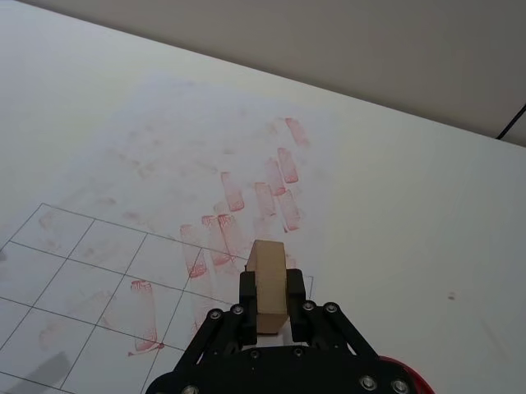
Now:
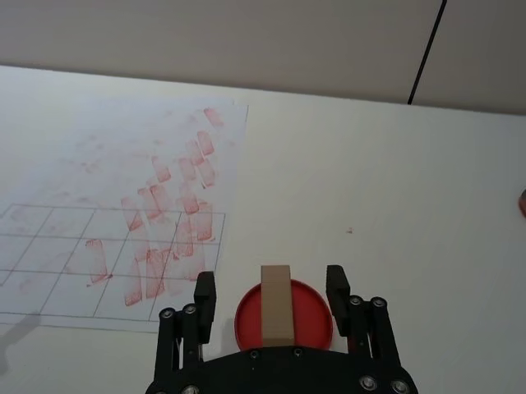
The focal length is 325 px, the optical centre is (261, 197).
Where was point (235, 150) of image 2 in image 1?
[324, 184]
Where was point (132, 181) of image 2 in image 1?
[195, 203]
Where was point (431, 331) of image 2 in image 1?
out of view
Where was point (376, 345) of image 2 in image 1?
on the gripper
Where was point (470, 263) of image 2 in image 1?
out of view
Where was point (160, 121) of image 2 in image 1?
[233, 124]
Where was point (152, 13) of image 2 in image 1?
out of view
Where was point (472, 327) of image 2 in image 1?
out of view
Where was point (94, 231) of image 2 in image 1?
[143, 267]
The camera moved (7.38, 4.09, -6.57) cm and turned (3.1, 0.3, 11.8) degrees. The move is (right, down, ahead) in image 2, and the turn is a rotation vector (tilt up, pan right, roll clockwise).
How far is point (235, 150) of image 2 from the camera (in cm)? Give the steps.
Match in image 1: (324, 184)
Lens distortion: small
Without the rotation = (324, 184) rotated by (-3.1, -0.3, -11.8) degrees = (320, 189)
Parallax in x = 320 - 235 = 85 px
Pixels from centre = 320 - 261 = 59 px
Depth = (focal length * move right - pixels from centre * move ahead) / parallax = (325 * 7.38 - 59 * (-6.57)) / 85 = (2398.5 - (-387.63)) / 85 = 2786.13 / 85 = 32.8 cm
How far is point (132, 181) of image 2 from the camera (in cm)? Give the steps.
Match in image 1: (195, 203)
Lens distortion: small
Without the rotation = (195, 203) rotated by (-3.1, -0.3, -11.8) degrees = (197, 234)
Parallax in x = 197 - 132 = 65 px
Pixels from centre = 197 - 261 = -64 px
Depth = (focal length * move right - pixels from centre * move ahead) / parallax = (325 * 7.38 - (-64) * (-6.57)) / 65 = (2398.5 - 420.48) / 65 = 1978.02 / 65 = 30.4 cm
